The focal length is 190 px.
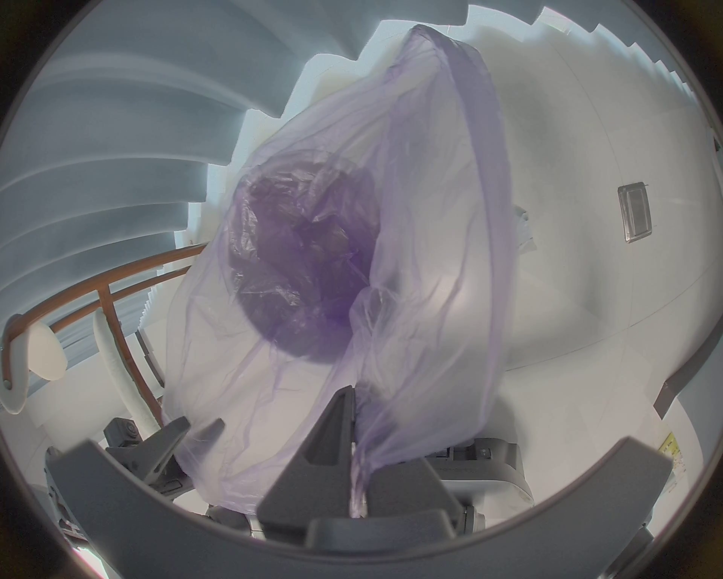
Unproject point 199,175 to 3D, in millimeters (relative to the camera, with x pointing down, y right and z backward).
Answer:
(-338, -481, -423)

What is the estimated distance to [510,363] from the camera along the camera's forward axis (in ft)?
1.196

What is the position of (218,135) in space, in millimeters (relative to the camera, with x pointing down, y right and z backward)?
(-368, -339, -324)

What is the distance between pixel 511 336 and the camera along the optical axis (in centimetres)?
34.7

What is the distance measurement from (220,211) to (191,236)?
0.256 m

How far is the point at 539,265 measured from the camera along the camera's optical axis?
11.33 inches

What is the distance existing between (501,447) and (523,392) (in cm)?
14.9

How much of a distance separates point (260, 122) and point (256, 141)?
5.0 cm

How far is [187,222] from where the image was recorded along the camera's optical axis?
1.873 ft

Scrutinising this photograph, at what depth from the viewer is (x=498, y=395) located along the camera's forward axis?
1.305 feet

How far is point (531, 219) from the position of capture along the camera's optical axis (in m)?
0.270

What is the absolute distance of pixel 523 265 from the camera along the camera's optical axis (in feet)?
0.988

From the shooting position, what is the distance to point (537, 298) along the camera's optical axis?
1.006 feet

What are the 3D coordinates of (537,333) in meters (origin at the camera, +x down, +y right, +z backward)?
(0.094, 0.380, -0.324)

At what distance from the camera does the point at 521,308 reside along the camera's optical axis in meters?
0.325

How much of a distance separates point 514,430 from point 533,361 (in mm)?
273
